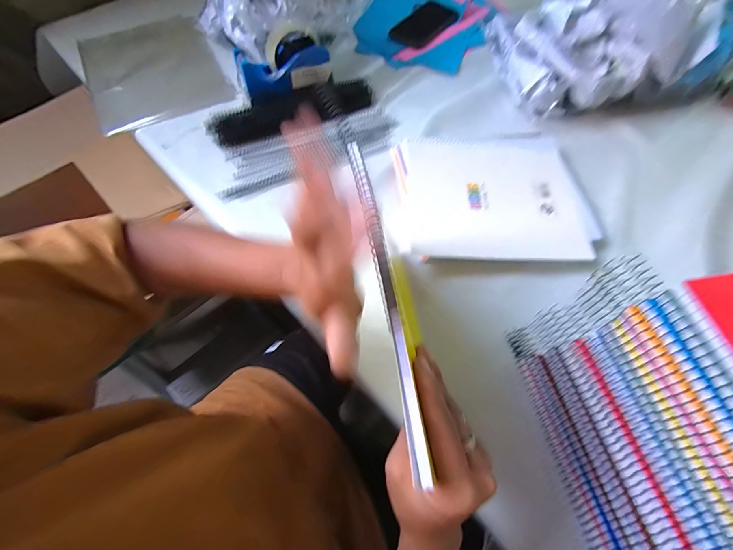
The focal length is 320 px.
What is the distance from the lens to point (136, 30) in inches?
28.01

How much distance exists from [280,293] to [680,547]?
35.5cm

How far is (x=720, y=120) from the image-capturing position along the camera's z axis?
0.617m

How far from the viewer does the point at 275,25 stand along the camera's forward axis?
0.491 metres

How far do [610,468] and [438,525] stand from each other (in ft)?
0.622

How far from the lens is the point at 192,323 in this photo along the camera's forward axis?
1.214 metres

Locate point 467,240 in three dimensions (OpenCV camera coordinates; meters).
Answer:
(0.138, -0.047, 0.443)

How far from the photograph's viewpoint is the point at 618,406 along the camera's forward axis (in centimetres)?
27.6

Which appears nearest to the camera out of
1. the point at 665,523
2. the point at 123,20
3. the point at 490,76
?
the point at 665,523

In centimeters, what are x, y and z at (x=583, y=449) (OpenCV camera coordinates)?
(20.5, 16.5, 30.6)

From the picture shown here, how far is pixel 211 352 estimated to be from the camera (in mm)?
1005

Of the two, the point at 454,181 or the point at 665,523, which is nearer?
the point at 665,523

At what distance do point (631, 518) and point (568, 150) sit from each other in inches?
19.83

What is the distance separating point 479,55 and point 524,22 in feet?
0.342

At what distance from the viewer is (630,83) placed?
0.545 meters

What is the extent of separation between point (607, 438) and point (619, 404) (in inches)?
1.31

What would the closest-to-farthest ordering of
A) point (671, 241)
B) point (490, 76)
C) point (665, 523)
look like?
point (665, 523)
point (671, 241)
point (490, 76)

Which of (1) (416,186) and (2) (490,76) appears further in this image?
(2) (490,76)

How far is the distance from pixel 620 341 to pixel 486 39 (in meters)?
0.660

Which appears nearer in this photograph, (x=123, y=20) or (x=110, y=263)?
(x=110, y=263)

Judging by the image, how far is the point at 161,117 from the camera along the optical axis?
565 mm

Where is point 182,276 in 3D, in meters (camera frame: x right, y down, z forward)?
(-0.155, 0.001, 0.273)

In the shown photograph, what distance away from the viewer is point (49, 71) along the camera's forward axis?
28.53 inches
